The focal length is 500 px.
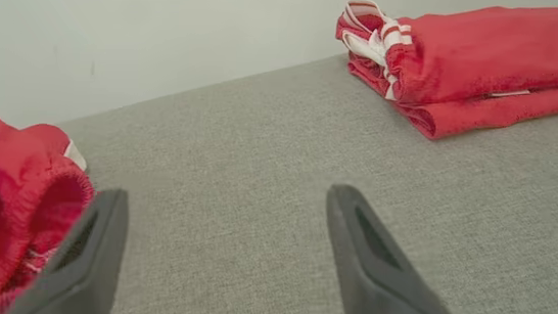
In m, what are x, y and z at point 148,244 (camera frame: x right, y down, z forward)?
(-0.071, 0.048, 0.264)

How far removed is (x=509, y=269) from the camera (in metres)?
0.219

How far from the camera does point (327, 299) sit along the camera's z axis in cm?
21.8

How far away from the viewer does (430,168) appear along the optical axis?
286 mm

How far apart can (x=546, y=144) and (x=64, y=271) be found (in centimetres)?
28.2

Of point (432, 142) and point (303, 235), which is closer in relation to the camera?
point (303, 235)

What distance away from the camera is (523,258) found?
22.3 cm

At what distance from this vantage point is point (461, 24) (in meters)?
0.387

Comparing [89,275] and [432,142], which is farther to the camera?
[432,142]

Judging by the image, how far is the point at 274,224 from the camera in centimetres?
26.3

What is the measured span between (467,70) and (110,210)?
27.6cm

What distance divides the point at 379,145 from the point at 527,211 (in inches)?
3.68

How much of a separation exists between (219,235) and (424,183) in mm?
115

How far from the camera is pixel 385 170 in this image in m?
0.291

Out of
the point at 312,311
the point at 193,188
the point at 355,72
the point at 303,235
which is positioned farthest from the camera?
the point at 355,72

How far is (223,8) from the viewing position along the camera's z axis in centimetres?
60.7

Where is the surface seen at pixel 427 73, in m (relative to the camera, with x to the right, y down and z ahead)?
(0.089, -0.050, 0.312)

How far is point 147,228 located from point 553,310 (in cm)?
19.8

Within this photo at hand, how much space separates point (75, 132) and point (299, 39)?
319 millimetres

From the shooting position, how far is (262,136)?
349 mm

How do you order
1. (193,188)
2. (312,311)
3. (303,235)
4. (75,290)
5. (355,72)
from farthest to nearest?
1. (355,72)
2. (193,188)
3. (303,235)
4. (312,311)
5. (75,290)

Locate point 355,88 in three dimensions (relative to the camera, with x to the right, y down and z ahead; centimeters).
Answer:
(5.8, -5.3, 39.8)
